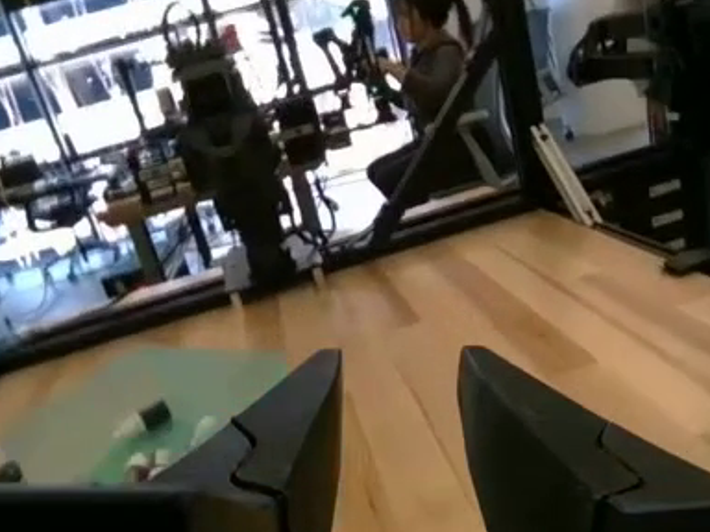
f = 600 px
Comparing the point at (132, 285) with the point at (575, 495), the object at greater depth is the point at (132, 285).
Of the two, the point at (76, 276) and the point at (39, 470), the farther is the point at (76, 276).
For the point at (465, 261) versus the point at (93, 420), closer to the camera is the point at (93, 420).
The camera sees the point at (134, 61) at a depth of one hundred fifty-six inches.
